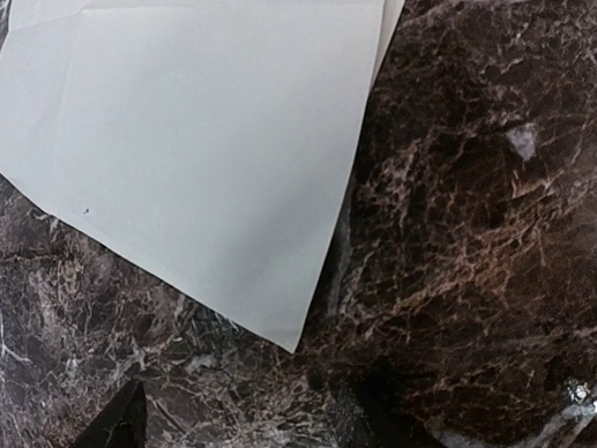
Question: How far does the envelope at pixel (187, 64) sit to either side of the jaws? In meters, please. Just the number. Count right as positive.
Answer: -0.02

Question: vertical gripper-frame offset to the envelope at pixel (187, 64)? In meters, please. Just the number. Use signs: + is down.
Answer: -0.07

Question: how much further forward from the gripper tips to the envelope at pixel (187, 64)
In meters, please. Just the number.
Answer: 0.07

